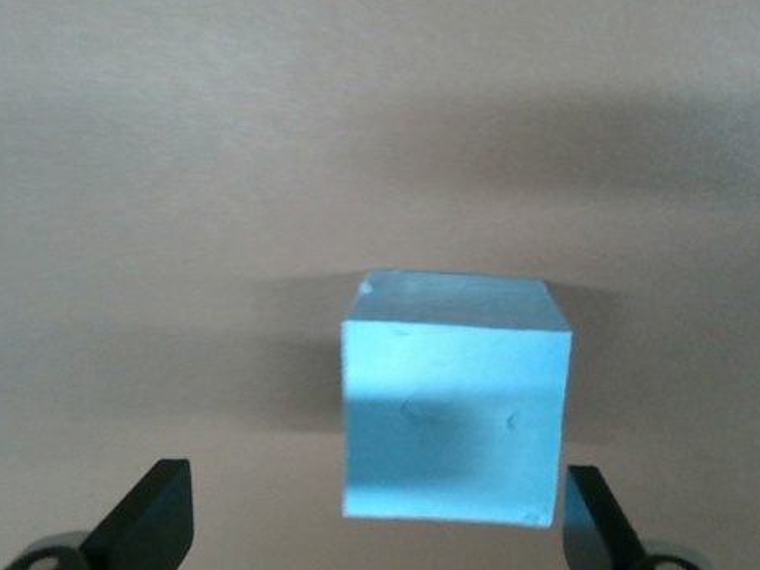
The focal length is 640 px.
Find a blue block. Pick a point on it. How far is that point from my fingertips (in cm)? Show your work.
Where the fingertips would meet: at (378, 502), depth ≈ 16.4 cm
Blue block: at (455, 361), depth ≈ 16.4 cm
Ahead = object depth − fingertip depth = 16.4 − 16.4 = 0.0 cm
Right of the fingertips ≈ 2.0 cm
Down from the fingertips ≈ -3.7 cm
Straight-line distance = √(ahead² + right² + down²) = √(0.0² + 2.0² + (-3.7)²) = 4.2 cm
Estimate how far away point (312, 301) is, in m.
0.22
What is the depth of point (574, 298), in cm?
21.8
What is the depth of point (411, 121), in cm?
20.7
